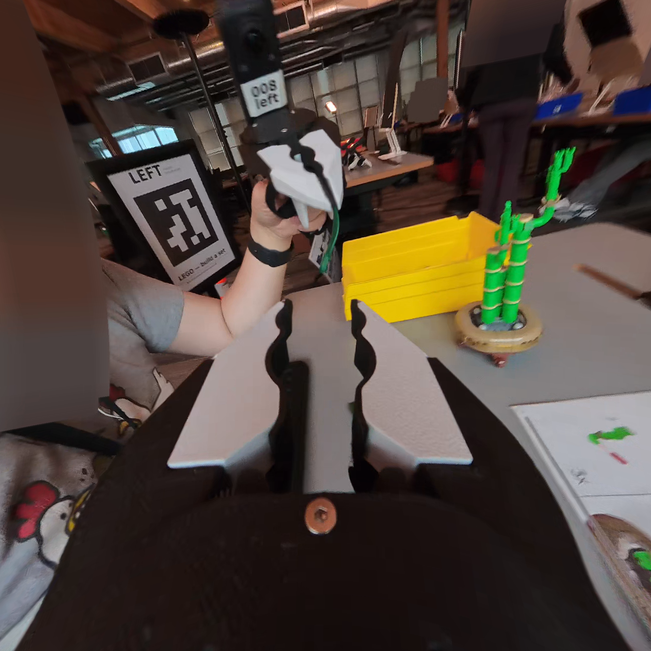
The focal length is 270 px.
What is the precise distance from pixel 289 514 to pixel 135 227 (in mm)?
665

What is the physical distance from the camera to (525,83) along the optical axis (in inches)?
70.76

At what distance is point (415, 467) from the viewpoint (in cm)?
6.3

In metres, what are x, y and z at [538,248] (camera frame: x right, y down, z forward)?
(0.459, -0.167, 0.589)

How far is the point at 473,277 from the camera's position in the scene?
1.439ft

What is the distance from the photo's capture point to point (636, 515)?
0.715 ft

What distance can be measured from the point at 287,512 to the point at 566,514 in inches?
11.92

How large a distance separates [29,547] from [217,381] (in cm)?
25.2

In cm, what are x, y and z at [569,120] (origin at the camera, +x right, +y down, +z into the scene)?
(159.1, -133.7, 178.2)

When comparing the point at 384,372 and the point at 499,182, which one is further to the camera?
the point at 499,182

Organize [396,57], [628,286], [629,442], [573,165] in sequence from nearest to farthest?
1. [629,442]
2. [628,286]
3. [396,57]
4. [573,165]

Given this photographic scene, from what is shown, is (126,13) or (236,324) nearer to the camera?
(236,324)

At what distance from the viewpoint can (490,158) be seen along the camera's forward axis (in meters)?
2.136

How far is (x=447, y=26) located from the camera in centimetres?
498.7

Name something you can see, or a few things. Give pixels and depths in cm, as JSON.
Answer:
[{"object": "grey tabletop", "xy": [581, 317], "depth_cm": 40.3}, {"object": "green brick bamboo model", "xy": [507, 278], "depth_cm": 32.7}]

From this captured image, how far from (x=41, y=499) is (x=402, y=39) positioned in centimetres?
224.6

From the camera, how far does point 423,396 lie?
7.9 centimetres

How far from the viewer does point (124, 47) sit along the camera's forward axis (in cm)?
475.4
